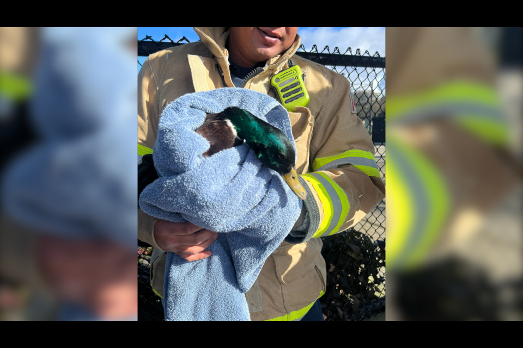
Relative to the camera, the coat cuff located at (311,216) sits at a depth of 29.0 in.
